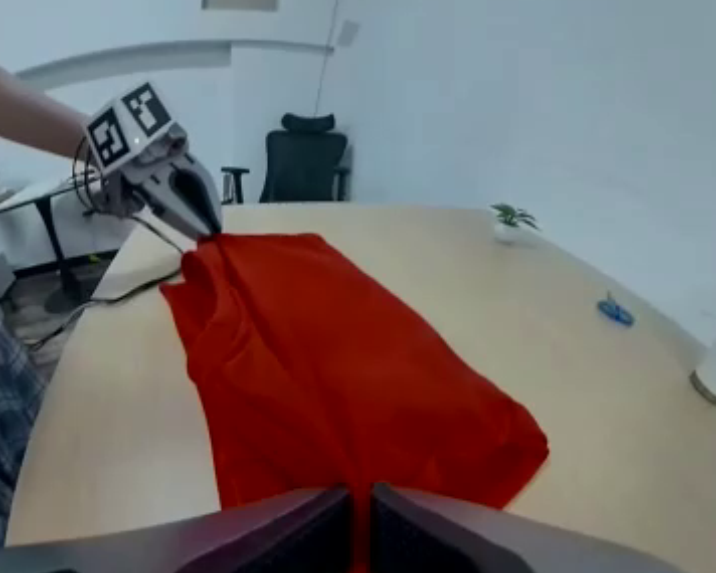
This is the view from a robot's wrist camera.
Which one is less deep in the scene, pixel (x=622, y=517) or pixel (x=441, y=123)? pixel (x=622, y=517)
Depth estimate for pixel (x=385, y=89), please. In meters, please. 1.502 m
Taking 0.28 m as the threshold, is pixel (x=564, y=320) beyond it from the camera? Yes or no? yes
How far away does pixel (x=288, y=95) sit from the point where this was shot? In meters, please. 1.913 m
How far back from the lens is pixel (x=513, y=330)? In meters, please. 0.363 m
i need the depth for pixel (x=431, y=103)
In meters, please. 1.191 m
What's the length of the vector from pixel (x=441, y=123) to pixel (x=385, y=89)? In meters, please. 0.550 m
